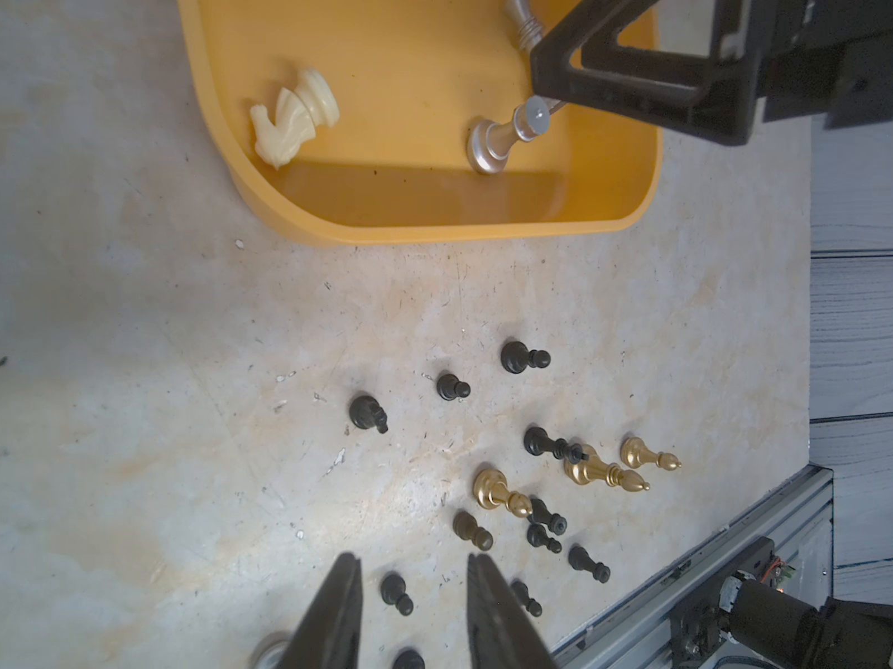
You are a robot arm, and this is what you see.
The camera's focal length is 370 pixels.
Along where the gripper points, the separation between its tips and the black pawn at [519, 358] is 0.16 metres.
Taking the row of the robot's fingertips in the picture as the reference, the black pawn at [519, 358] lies above it.
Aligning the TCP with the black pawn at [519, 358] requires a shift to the right.
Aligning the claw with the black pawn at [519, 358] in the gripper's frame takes 0.08 metres to the right and 0.03 metres down.
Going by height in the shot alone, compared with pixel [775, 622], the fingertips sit higher.
